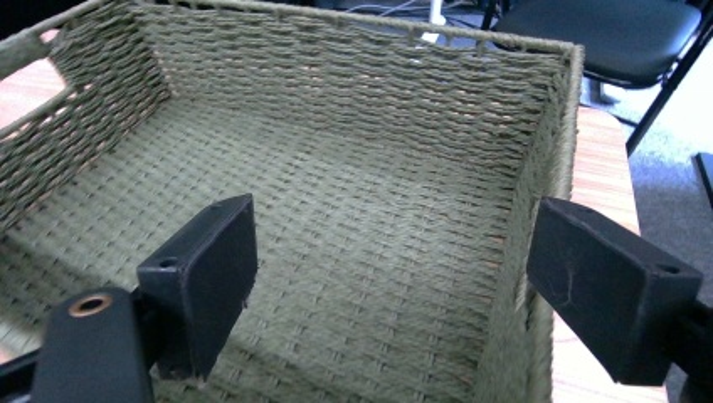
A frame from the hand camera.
- If I'm looking through this camera, how far away is the surface at (374,269) in inches?
- About 10.1 inches from the camera.
- 20 inches — is the surface at (343,259) closer than that to the camera? True or false?
- True
- Is the surface at (380,257) in excess of 5 inches from the lens? True or false?
- True
- At what distance from the camera does the surface at (17,183) appear in inches?
- 11.4 inches.
- is the surface at (463,366) further away than 20 inches from cam
True or false?
- False
